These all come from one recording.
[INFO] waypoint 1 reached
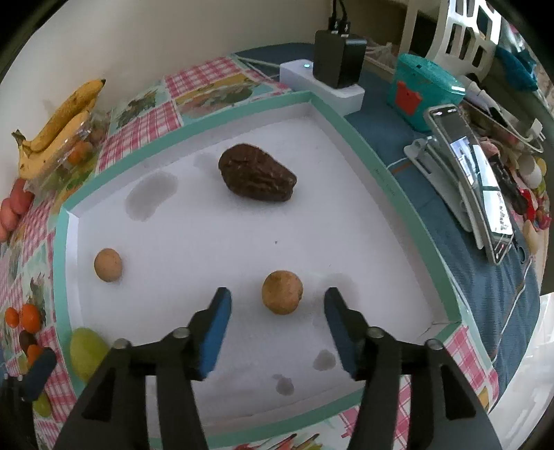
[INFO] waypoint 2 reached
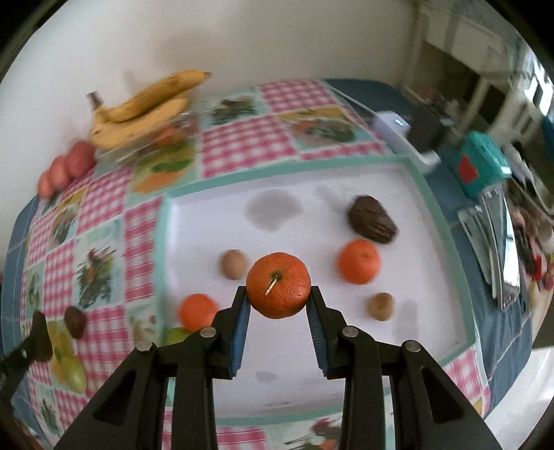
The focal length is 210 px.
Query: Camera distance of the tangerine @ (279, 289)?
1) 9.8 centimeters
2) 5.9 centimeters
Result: 1
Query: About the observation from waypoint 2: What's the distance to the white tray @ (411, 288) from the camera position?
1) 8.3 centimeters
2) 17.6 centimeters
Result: 2
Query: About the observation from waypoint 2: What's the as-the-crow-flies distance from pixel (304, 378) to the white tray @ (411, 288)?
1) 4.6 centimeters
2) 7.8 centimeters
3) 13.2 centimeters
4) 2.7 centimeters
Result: 3
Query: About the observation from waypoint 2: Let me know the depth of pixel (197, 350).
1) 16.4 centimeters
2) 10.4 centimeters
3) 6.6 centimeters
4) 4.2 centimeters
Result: 3
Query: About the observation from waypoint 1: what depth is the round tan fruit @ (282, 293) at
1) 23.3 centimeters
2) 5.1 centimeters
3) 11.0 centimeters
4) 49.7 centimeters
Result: 3
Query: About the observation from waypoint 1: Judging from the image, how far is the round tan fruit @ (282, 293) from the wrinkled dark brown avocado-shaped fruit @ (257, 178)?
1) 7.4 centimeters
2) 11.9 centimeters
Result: 1
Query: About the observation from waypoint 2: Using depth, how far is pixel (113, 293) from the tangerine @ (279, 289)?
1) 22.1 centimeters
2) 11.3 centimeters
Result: 1
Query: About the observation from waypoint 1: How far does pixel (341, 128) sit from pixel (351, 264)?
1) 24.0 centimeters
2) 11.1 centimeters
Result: 2
